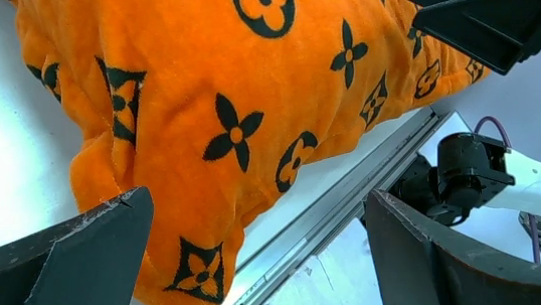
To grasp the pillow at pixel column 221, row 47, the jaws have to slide left.
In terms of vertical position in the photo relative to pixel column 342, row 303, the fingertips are further up.
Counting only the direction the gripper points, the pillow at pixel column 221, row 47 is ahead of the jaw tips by 146 mm.
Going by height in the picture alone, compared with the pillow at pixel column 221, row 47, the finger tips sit lower.
